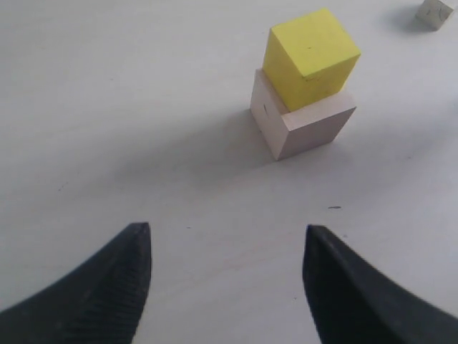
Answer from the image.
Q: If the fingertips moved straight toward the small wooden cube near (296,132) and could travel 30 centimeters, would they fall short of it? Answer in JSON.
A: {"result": false}
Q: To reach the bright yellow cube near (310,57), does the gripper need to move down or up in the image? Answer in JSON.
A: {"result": "up"}
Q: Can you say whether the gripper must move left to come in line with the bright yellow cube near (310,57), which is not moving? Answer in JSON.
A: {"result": false}
